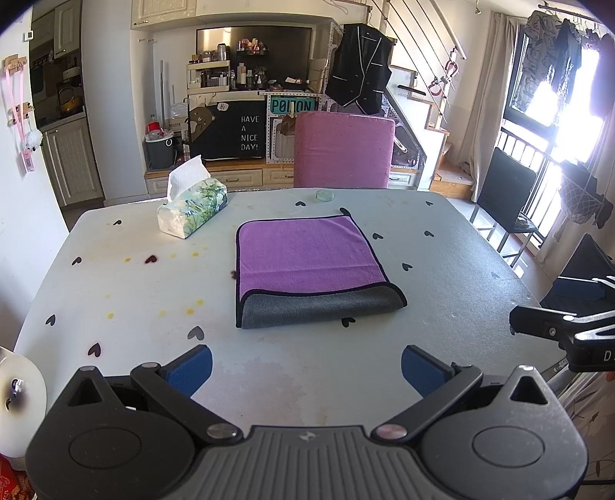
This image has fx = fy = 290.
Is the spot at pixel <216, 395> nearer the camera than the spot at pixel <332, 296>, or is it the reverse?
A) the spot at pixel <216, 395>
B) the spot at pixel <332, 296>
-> A) the spot at pixel <216, 395>
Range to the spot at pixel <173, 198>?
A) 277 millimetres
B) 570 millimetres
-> B) 570 millimetres
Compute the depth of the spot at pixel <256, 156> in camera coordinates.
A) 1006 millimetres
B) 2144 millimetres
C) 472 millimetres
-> B) 2144 millimetres
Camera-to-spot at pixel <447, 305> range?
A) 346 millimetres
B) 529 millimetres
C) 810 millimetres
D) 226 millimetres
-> B) 529 millimetres
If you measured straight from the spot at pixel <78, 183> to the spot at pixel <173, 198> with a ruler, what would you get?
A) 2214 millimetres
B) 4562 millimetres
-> A) 2214 millimetres
